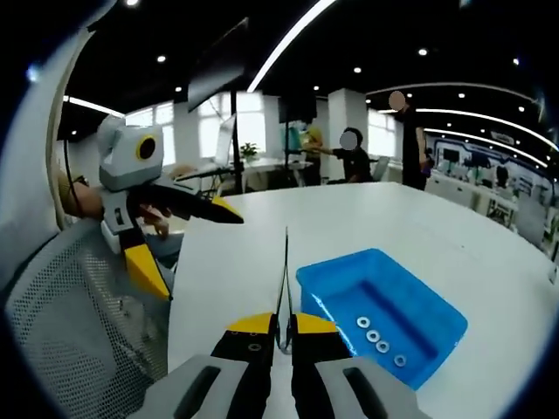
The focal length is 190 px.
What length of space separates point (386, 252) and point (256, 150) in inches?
120.80

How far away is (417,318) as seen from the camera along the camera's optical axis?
0.14 m

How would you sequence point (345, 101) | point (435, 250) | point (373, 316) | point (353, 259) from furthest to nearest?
1. point (345, 101)
2. point (435, 250)
3. point (353, 259)
4. point (373, 316)

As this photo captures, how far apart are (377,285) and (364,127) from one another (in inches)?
166.20

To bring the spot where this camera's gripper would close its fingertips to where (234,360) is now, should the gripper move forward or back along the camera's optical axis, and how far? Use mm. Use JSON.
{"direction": "back", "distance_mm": 72}

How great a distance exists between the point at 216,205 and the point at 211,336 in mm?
146

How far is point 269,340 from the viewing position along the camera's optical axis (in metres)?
0.07

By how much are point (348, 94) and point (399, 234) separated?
3.97 meters

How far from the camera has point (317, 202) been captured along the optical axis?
0.60 meters

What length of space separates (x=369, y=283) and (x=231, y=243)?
0.26m

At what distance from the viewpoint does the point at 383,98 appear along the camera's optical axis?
3.29m

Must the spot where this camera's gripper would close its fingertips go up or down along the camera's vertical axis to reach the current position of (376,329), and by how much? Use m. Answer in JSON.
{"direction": "down", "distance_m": 0.057}

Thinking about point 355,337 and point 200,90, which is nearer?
point 355,337

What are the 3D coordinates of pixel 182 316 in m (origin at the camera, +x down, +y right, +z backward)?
(0.117, -0.125, -0.186)

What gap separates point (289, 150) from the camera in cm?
181.5

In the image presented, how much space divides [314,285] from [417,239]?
1.014 feet

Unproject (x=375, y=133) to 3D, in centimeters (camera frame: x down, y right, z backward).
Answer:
(-252.4, 259.4, -422.7)

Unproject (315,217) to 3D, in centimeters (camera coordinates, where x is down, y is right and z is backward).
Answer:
(-1.5, 8.9, -48.1)

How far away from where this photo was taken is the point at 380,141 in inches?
170.89

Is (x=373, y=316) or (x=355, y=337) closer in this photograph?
(x=355, y=337)

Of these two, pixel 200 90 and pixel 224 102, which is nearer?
pixel 200 90

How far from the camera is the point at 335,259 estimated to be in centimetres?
21.3

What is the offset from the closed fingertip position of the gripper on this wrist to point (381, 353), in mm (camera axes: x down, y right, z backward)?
(70, 96, -6)

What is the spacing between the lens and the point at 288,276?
26.6cm

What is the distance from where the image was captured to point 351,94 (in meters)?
3.02

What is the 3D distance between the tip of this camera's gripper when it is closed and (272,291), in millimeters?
117

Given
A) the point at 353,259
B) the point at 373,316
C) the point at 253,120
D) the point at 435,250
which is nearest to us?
the point at 373,316
